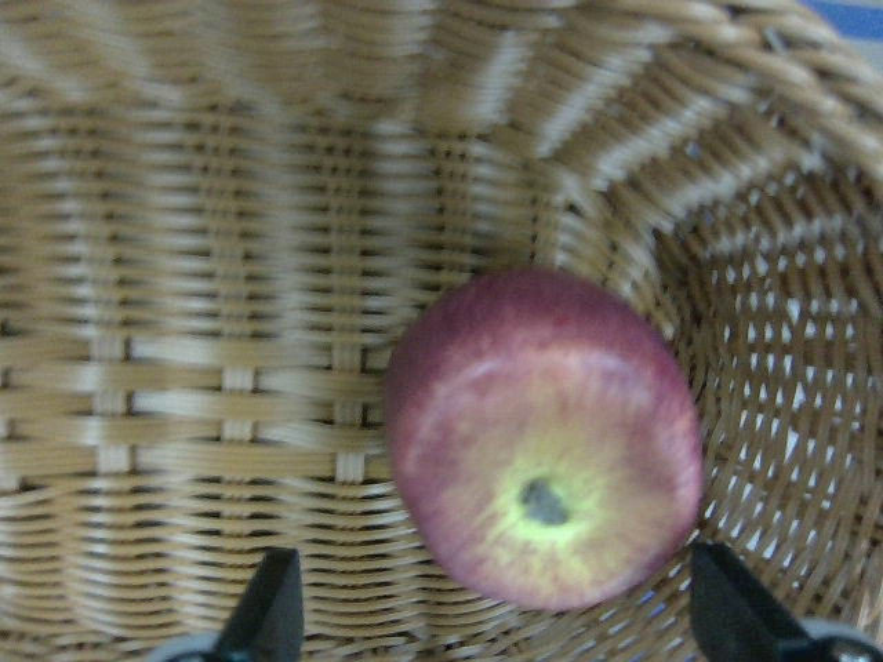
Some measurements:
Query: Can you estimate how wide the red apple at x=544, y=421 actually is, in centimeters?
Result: 7.9
